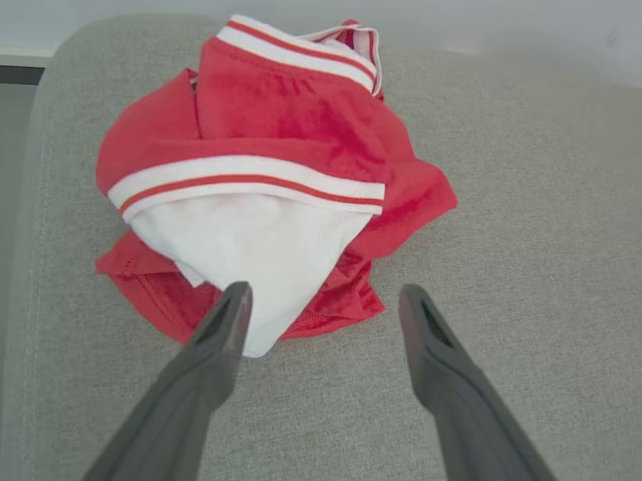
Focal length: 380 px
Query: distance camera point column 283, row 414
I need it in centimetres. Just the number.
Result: 19.9
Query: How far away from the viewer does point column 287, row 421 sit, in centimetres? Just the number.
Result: 19.8
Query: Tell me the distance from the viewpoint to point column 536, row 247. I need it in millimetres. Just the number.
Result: 271
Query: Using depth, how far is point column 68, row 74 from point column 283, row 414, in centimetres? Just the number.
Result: 25.0
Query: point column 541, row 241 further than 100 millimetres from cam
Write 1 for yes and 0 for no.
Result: 1
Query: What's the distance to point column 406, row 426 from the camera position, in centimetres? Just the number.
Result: 20.3
